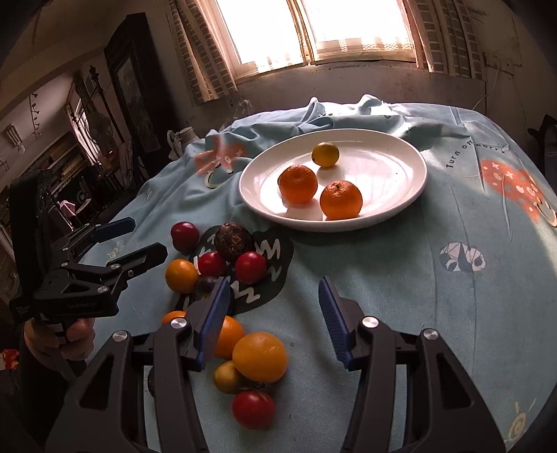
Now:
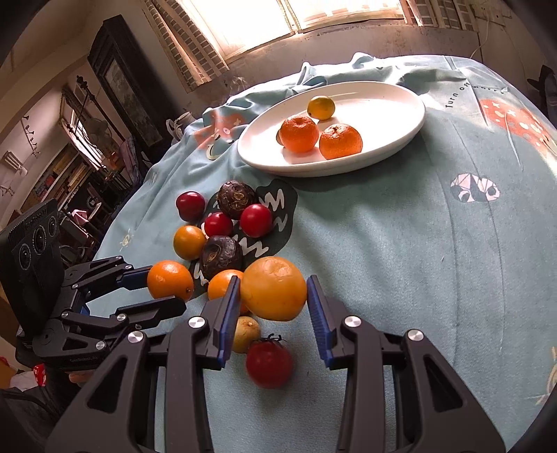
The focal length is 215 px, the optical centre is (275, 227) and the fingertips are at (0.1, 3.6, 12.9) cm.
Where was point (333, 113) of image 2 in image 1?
[336, 161]
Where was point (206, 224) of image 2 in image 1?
[200, 261]
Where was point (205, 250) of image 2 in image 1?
[198, 289]
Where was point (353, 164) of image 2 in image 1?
[350, 226]
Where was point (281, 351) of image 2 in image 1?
[264, 398]
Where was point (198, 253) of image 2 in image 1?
[190, 290]
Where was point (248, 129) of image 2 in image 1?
[250, 166]
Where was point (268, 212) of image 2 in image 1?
[263, 260]
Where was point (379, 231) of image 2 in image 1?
[368, 297]
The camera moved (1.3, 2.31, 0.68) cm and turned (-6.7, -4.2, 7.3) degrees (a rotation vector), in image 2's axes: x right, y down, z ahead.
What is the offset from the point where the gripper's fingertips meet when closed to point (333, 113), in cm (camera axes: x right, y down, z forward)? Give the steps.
In image 1: (336, 161)
Lens distortion: too large to triangulate
Estimated depth ≈ 27.4 cm
Right of the camera ≈ 8.4 cm
Down from the camera ≈ -16.7 cm
From the fingertips = (right, down, depth) - fingertips = (8.4, -16.7, 27.4) - (0.1, 3.6, 12.9) = (8.3, -20.3, 14.5) cm
Is that point where the fingertips would close? no
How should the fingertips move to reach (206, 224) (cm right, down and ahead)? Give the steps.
In image 1: (200, 261)
Lens distortion: too large to triangulate
Estimated depth ≈ 22.0 cm
Right of the camera ≈ -7.4 cm
Down from the camera ≈ -0.3 cm
From the fingertips = (right, down, depth) - fingertips = (-7.4, -0.3, 22.0) - (0.1, 3.6, 12.9) = (-7.5, -3.9, 9.1) cm
Is that point where the fingertips would close? no
